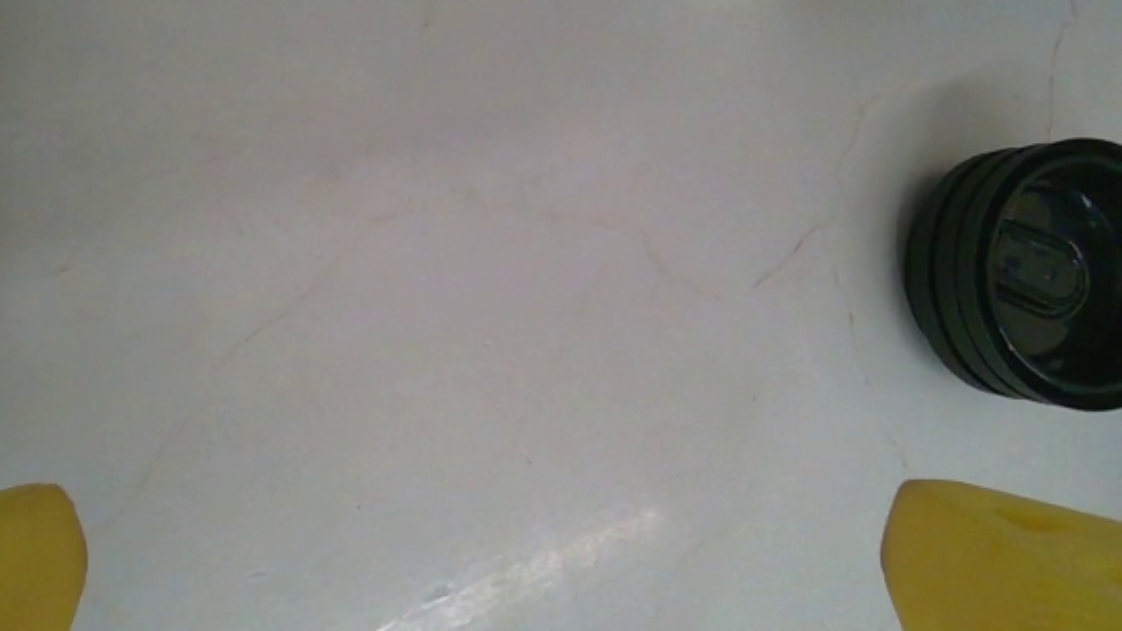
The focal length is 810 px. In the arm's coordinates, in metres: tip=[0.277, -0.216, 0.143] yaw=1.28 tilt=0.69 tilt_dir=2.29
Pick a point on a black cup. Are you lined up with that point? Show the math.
Black cup: at (1014, 242)
Where the gripper would land if lowered vertically: (288, 417)
Error right in the picture ≈ 0.240 m
Error up in the picture ≈ 0.048 m
Picture right, in the arm's axes = (cos(yaw), sin(yaw)) = (cos(1.28), sin(1.28)) = (0.287, 0.958)
Picture up, in the arm's axes = (-sin(yaw), cos(yaw)) = (-0.958, 0.287)
Move = error right · picture right + error up · picture up = 0.240 · (0.287, 0.958) + 0.048 · (-0.958, 0.287) = (0.023, 0.244) m
New position = tip + move = (0.277, -0.216) + (0.023, 0.244) = (0.300, 0.028) m
Length of the move = √(0.023² + 0.244²) = 0.245 m
Lined up (within 0.02 m)? 0.245 ≥ 0.02, so no
